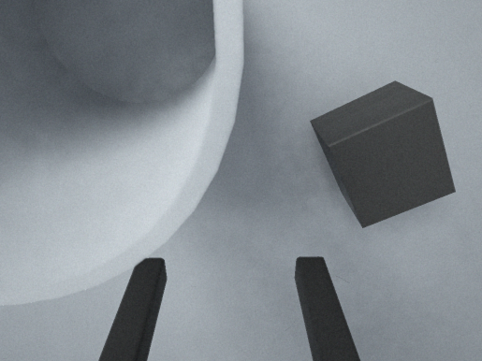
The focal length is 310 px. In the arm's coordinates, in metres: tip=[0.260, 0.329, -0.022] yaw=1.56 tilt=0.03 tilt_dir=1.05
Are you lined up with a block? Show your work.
Block: pixel (386, 152)
Going straight down, the gripper lands at: (229, 188)
Error right in the picture ≈ 0.065 m
Error up in the picture ≈ 0.035 m
Picture right, in the arm's axes = (cos(yaw), sin(yaw)) = (cos(1.56), sin(1.56)) = (0.011, 1.000)
Picture up, in the arm's axes = (-sin(yaw), cos(yaw)) = (-1.000, 0.011)
Move = error right × picture right + error up × picture up = 0.065 × (0.011, 1.000) + 0.035 × (-1.000, 0.011) = (-0.034, 0.065) m
New position = tip + move = (0.260, 0.329) + (-0.034, 0.065) = (0.226, 0.394) m
Length of the move = √((-0.034)² + 0.065²) = 0.073 m
Lined up (within 0.02 m)? 0.073 ≥ 0.02, so no
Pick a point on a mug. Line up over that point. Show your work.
Mug: pixel (94, 78)
Going straight down, the gripper lands at: (229, 188)
Error right in the picture ≈ -0.058 m
Error up in the picture ≈ 0.061 m
Picture right, in the arm's axes = (cos(yaw), sin(yaw)) = (cos(1.56), sin(1.56)) = (0.011, 1.000)
Picture up, in the arm's axes = (-sin(yaw), cos(yaw)) = (-1.000, 0.011)
Move = error right × picture right + error up × picture up = -0.058 × (0.011, 1.000) + 0.061 × (-1.000, 0.011) = (-0.062, -0.057) m
New position = tip + move = (0.260, 0.329) + (-0.062, -0.057) = (0.198, 0.272) m
Length of the move = √((-0.062)² + (-0.057)²) = 0.084 m
Lined up to begin with (within 0.02 m)? 0.084 ≥ 0.02, so no
